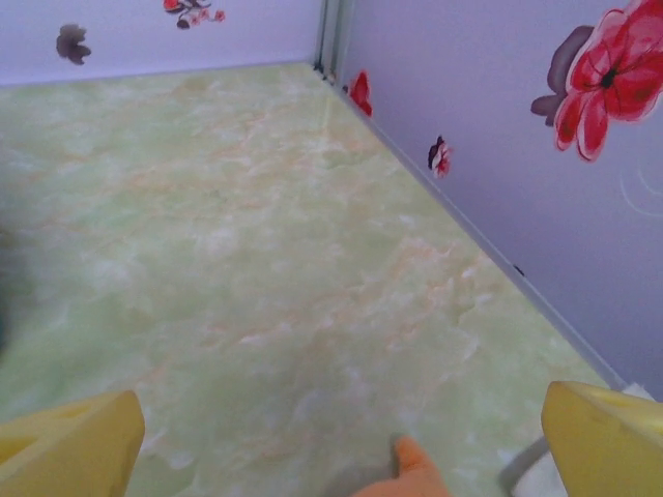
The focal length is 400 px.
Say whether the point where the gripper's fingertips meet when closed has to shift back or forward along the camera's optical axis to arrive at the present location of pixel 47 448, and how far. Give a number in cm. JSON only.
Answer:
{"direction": "back", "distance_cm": 2.7}

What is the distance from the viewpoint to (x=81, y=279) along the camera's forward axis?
10.62 inches

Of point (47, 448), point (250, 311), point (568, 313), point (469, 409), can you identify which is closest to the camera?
point (47, 448)

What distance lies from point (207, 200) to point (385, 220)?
0.499 feet

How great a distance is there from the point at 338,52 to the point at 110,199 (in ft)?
1.257

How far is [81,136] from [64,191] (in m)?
0.077

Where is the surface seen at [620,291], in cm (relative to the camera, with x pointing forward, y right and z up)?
(31.5, 22.6, -3.3)

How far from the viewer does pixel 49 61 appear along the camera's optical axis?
1.442ft

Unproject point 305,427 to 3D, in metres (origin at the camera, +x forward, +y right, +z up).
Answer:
(0.227, -0.017, -0.100)

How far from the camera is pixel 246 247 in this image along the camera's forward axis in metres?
0.309

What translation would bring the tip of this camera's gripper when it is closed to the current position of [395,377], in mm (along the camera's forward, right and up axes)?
(162, 37, -45)

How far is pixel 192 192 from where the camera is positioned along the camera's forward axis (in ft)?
1.117

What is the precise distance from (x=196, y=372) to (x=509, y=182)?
318 mm

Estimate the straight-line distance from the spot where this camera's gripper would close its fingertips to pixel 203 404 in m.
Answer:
0.162

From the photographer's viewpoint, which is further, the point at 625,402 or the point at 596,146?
the point at 596,146

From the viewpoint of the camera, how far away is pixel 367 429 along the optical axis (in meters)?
0.231

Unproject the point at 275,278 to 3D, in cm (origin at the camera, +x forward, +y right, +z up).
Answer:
(29.3, -4.3, -2.1)

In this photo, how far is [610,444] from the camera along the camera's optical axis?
7.2 cm

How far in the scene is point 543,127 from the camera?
0.339m

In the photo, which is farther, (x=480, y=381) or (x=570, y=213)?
(x=570, y=213)

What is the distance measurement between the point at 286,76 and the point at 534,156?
312mm

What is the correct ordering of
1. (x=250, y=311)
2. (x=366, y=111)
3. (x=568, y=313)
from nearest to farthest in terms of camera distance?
(x=250, y=311) < (x=568, y=313) < (x=366, y=111)

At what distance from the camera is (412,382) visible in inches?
10.01

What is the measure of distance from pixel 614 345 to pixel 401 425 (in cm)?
21.5

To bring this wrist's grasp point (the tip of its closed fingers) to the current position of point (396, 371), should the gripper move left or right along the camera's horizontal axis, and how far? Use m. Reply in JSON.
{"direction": "right", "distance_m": 0.038}

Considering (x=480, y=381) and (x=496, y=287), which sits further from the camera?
(x=496, y=287)

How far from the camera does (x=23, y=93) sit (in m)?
0.400
